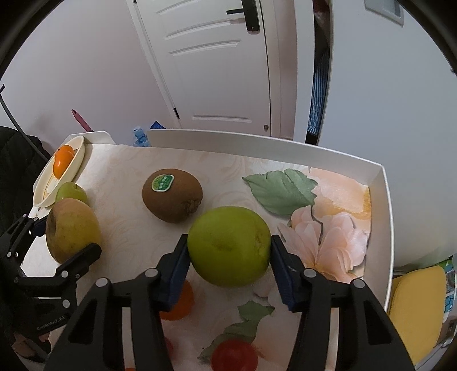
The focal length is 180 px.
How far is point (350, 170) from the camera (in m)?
0.130
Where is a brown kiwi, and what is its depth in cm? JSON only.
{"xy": [171, 197], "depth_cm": 13.3}
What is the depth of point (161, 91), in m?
1.096
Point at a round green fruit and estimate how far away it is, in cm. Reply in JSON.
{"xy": [228, 256], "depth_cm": 8.9}
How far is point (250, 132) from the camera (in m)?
1.221
